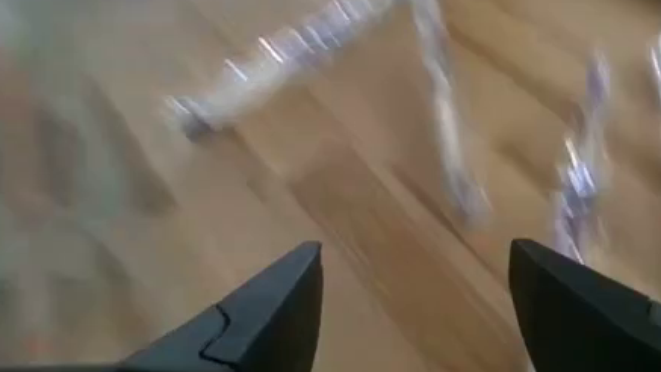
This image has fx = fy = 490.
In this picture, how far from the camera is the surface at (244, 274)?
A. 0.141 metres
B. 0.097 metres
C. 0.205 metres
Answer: C. 0.205 metres
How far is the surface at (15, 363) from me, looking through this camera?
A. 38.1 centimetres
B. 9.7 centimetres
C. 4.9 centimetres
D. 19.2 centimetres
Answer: D. 19.2 centimetres
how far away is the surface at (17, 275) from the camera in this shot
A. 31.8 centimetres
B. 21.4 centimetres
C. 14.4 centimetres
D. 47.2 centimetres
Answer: B. 21.4 centimetres
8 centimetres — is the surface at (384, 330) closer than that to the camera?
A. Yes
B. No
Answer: B. No
